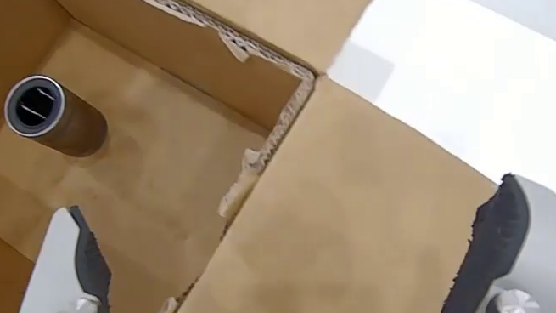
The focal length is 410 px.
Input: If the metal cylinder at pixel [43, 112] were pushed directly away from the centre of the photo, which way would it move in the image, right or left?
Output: left
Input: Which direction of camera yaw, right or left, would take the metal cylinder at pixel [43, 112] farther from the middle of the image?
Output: right
